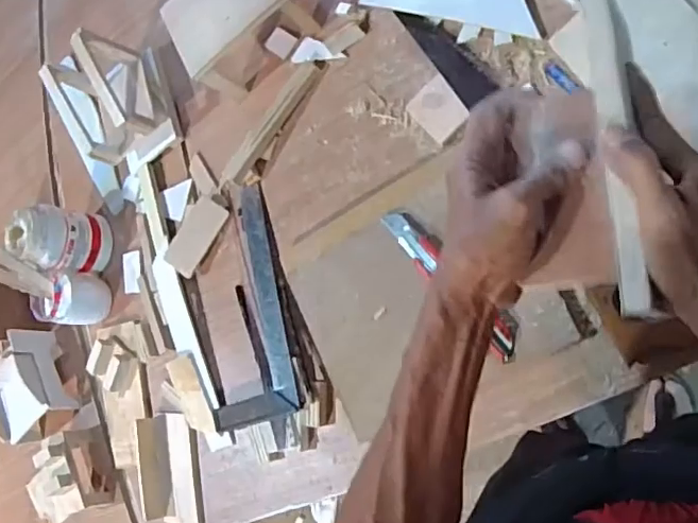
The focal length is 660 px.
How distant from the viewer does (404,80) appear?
25.95 inches

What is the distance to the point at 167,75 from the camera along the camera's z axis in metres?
0.819

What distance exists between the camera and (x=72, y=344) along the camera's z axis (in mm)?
851

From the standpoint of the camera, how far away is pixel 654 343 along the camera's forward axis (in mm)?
506

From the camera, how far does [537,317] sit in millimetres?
549

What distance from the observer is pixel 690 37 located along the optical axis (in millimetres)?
492

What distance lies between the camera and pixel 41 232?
0.736 meters

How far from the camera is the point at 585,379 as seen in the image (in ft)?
1.783

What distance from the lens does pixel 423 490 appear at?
370 mm
